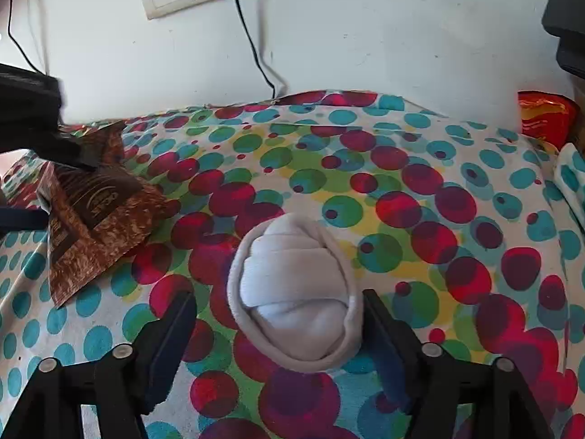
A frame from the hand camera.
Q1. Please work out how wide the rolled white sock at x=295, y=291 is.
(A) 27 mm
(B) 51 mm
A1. B

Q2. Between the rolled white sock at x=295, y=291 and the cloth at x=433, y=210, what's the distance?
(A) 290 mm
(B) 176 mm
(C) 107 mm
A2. C

